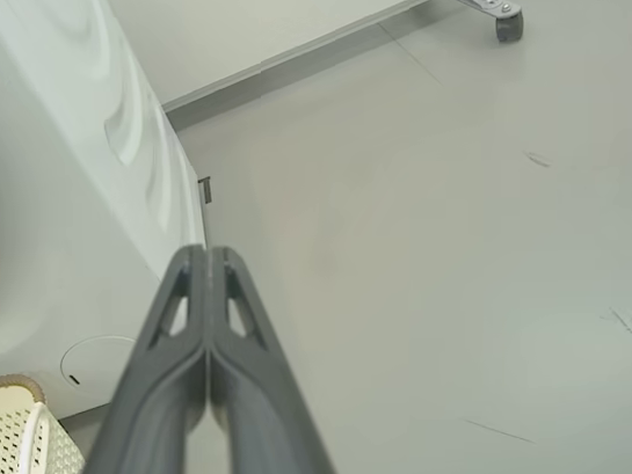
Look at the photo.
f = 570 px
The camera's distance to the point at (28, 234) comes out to 46.3 centimetres.
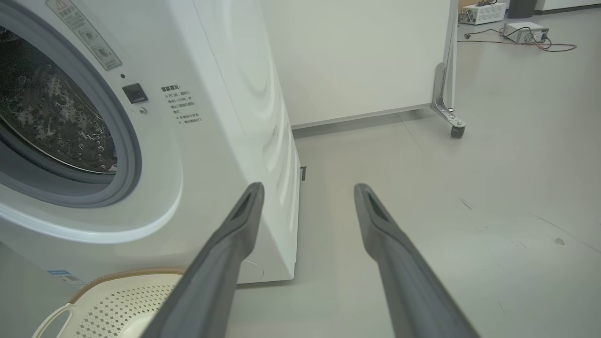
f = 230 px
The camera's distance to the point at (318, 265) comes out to 53.7 centimetres.
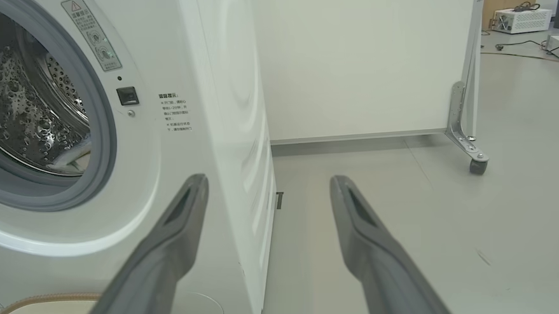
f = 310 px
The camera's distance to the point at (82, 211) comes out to 43.6 centimetres.
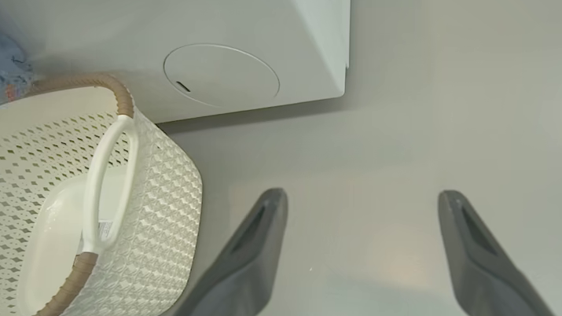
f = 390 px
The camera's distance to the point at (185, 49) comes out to 34.5 centimetres.
